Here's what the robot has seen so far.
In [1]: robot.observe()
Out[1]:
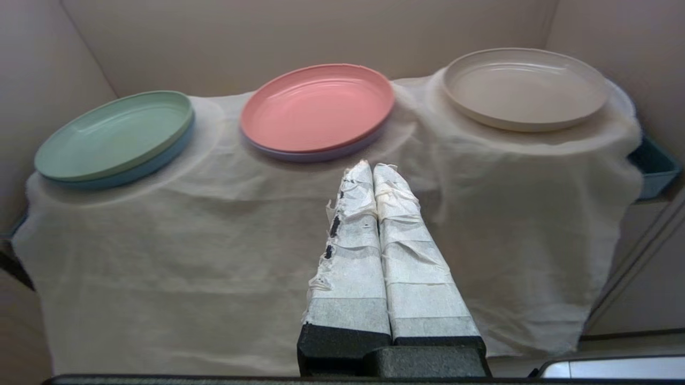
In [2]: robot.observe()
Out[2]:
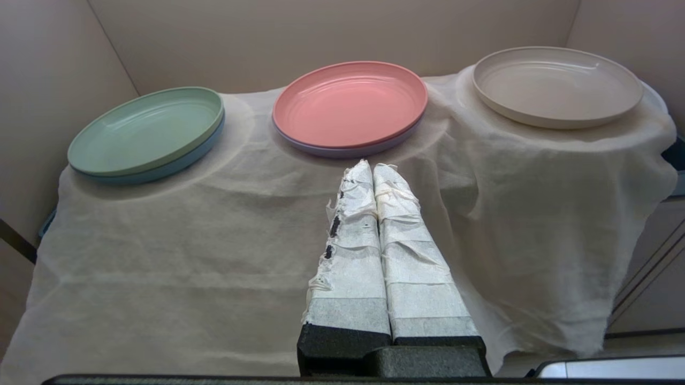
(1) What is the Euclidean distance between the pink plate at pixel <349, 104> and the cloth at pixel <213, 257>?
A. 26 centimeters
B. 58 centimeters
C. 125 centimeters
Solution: A. 26 centimeters
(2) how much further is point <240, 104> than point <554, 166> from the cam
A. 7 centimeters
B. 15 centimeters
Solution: B. 15 centimeters
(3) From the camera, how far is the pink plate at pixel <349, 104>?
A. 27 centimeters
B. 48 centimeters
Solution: B. 48 centimeters
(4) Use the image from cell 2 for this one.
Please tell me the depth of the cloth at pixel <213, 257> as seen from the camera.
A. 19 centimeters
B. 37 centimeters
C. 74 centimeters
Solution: B. 37 centimeters
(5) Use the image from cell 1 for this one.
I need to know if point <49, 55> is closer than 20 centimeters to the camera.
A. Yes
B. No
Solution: B. No
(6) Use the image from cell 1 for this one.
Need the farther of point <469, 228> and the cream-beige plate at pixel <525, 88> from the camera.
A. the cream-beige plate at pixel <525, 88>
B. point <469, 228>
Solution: A. the cream-beige plate at pixel <525, 88>
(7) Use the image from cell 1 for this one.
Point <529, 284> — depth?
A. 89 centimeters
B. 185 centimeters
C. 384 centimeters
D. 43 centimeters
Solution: D. 43 centimeters
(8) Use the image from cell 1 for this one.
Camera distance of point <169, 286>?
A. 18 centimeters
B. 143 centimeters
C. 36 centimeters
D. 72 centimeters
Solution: C. 36 centimeters
